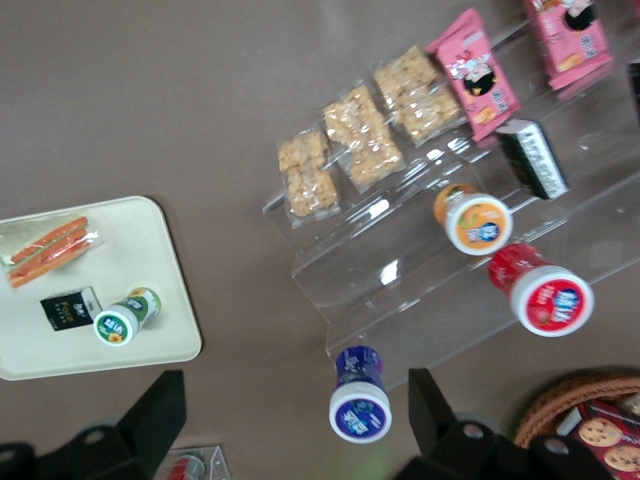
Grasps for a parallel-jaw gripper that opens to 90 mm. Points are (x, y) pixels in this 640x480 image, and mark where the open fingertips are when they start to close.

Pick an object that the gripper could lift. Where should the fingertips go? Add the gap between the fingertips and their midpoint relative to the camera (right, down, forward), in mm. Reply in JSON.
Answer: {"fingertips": [[107, 298], [144, 336]], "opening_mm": 74, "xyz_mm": [-279, 109, 538]}

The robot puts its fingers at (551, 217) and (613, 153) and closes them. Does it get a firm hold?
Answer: No

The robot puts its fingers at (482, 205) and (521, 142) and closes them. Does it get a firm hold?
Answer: No

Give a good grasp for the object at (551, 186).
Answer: [[497, 168], [557, 143]]

